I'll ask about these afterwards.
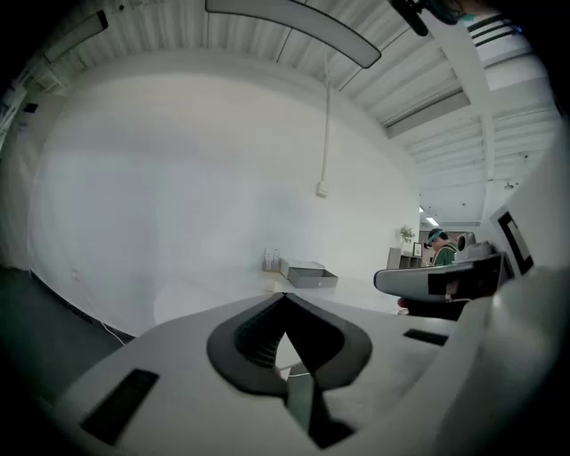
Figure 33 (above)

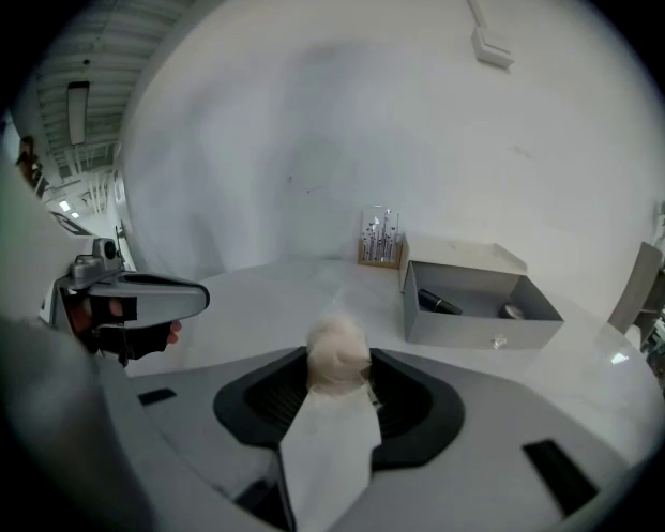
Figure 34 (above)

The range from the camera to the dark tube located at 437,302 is 21.1 cm.
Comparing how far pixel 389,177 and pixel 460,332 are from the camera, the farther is pixel 389,177.
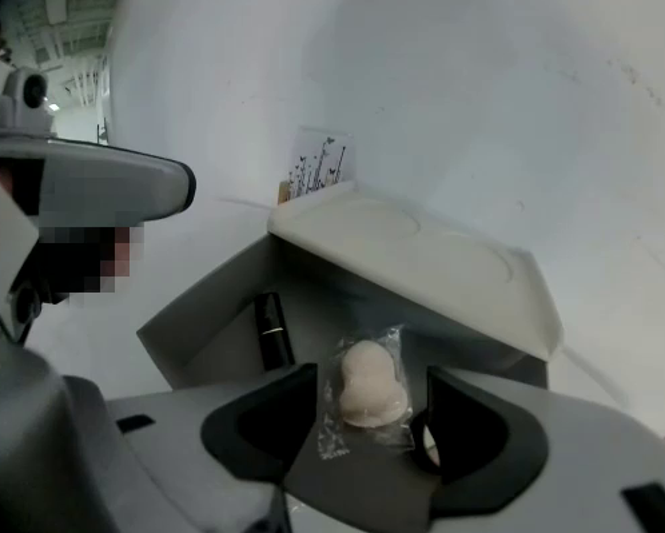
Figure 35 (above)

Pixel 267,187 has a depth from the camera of 36.2 cm.
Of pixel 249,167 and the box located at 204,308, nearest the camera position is the box located at 204,308.
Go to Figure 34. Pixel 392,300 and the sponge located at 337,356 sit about 20.8 cm from each other.
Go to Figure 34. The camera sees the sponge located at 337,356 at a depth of 8.4 cm.
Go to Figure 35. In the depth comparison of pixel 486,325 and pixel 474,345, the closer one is pixel 486,325.
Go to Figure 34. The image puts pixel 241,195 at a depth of 47.4 cm.
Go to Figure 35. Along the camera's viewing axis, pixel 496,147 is 14.3 cm out.
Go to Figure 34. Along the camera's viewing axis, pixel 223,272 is 65.2 cm out.
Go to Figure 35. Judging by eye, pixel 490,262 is 15.9 cm from the camera.
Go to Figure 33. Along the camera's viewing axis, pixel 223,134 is 67.1 cm out.
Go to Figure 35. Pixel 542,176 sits 12.5 cm from the camera.
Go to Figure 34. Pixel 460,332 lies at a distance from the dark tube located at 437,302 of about 6.5 cm.
